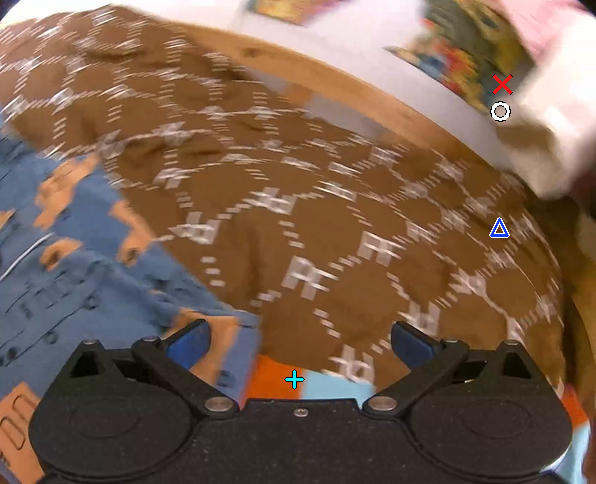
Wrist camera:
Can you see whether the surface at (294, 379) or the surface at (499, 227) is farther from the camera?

surface at (499, 227)

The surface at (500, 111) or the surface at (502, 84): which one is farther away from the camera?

surface at (502, 84)

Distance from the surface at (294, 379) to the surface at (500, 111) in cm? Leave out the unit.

37.9

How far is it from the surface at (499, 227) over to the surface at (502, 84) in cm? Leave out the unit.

36.9

